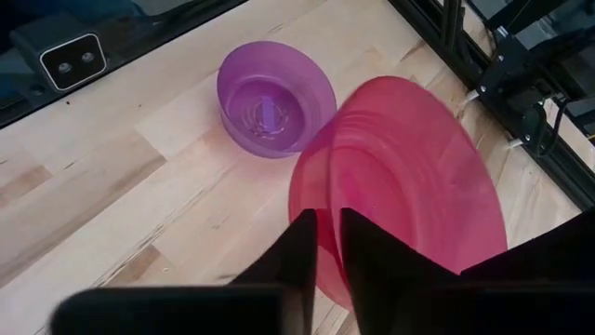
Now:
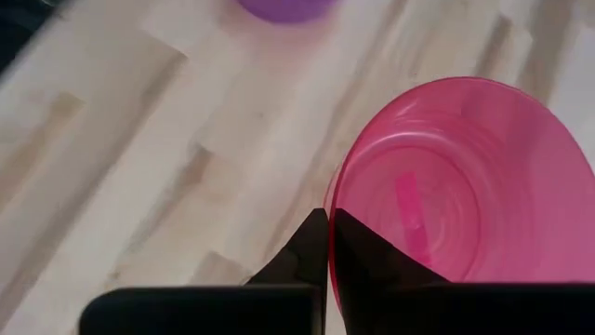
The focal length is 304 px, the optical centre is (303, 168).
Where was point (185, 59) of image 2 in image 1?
[165, 162]
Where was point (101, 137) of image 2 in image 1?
[56, 215]
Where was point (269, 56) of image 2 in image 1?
[238, 177]
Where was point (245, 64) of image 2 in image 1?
[216, 180]
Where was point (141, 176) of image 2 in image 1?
[81, 262]
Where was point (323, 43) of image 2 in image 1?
[285, 177]
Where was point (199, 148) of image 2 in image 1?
[149, 246]
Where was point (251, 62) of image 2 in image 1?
[221, 179]
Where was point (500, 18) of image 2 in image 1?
hidden
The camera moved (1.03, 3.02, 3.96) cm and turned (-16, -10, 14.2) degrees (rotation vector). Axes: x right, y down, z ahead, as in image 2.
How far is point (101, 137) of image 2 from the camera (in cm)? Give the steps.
Match in image 1: (56, 215)
Lens distortion: small
Corrected for the turn = (56, 215) rotated by (16, 10, -14.2) degrees = (145, 175)
Shift in x = 145 − 101 = 44 px
Pixels from centre = 145 − 303 = -158 px
Depth = (focal length × move right − pixels from centre × move ahead) / shift = (304 × 1.03 − (-158) × 3.96) / 44 = (313.12 − (-625.68)) / 44 = 938.8 / 44 = 21.3 cm
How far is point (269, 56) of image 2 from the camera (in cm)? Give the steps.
Match in image 1: (238, 177)
Lens distortion: small
Corrected for the turn = (238, 177) rotated by (16, 10, -14.2) degrees = (284, 101)
Shift in y = 101 − 56 = 45 px
Pixels from centre = 101 − 168 = -67 px
Depth = (focal length × move down − pixels from centre × move ahead) / shift = (304 × 3.02 − (-67) × 3.96) / 45 = (918.08 − (-265.32)) / 45 = 1183.4 / 45 = 26.3 cm
